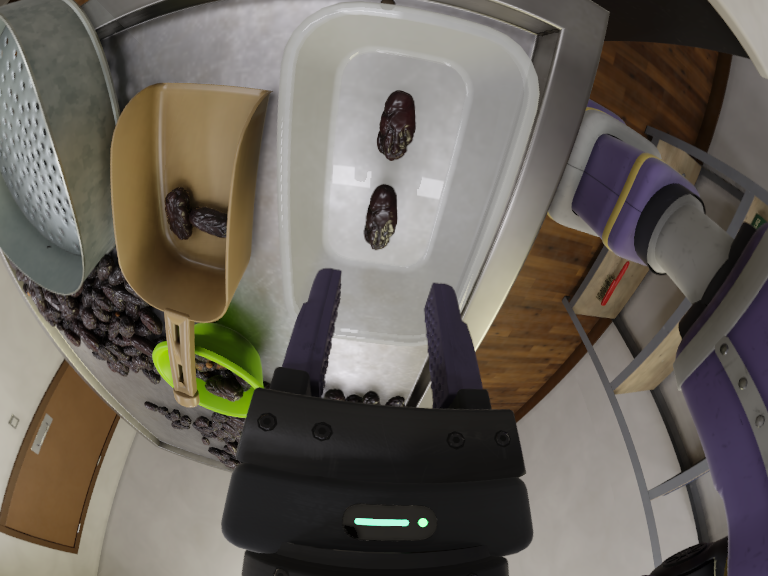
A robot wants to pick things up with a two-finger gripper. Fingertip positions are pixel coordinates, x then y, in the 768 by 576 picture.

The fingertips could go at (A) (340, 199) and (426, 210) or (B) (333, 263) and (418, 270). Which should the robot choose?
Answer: A

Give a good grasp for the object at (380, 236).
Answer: [[351, 205], [413, 218]]

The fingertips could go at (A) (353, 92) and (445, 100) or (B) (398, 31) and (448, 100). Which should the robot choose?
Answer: A

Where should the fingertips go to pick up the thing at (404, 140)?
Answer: [[361, 117], [432, 130]]

